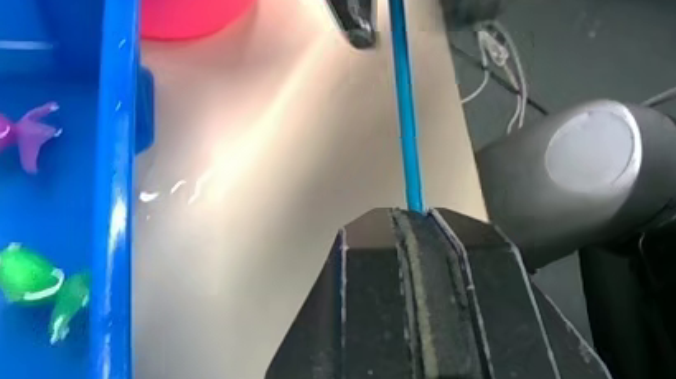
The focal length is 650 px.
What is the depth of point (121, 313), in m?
0.165
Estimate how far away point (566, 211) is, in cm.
43.0
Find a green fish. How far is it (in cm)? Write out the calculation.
Position in the image: (30, 280)
Opposite edges: (6, 247), (75, 313)
Apparent span = √((75 - 6)² + (313 - 247)²) = 95 px
Actual span ≈ 3.2 cm
Depth = focal length × actual span / apparent span = 650 × 3.2 / 95 = 21.9 cm
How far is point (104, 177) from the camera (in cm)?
18.0
